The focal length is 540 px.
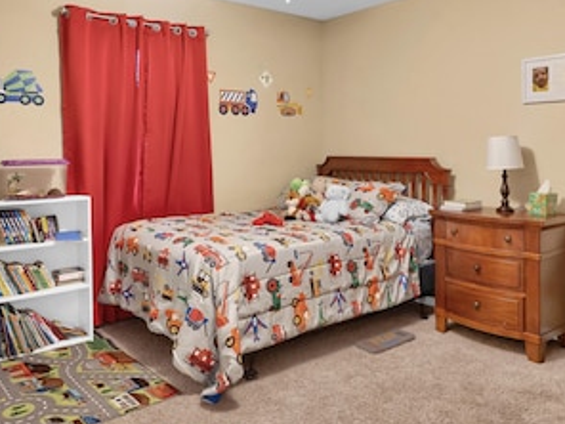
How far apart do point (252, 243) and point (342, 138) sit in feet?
7.42

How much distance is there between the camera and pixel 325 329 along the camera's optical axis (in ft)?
12.8

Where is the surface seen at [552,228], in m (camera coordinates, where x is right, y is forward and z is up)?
(1.66, 3.27, -0.09)

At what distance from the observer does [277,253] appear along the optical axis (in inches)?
124

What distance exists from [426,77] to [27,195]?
10.0 ft

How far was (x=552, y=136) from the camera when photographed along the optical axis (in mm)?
3507

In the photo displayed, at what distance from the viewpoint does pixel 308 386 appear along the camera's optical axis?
3.00m

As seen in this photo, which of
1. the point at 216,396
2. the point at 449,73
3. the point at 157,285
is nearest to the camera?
the point at 216,396

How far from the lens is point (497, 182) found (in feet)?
12.7

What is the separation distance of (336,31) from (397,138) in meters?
1.29

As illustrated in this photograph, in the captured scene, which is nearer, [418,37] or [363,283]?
[363,283]

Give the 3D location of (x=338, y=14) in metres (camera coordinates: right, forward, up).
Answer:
(0.54, 4.95, 1.88)

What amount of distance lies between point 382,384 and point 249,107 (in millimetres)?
2693

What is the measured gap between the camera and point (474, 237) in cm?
348

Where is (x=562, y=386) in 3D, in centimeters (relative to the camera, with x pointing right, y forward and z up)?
(150, 293, -92)

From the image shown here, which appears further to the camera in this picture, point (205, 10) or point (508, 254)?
point (205, 10)

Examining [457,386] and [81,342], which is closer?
[457,386]

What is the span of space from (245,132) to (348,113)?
1015 millimetres

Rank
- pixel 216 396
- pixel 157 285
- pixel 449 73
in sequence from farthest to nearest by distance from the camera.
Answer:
pixel 449 73 → pixel 157 285 → pixel 216 396

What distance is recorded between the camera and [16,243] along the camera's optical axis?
349 cm

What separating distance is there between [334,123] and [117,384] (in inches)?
122

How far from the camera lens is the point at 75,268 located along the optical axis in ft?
12.7

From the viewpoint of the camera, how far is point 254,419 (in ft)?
8.79
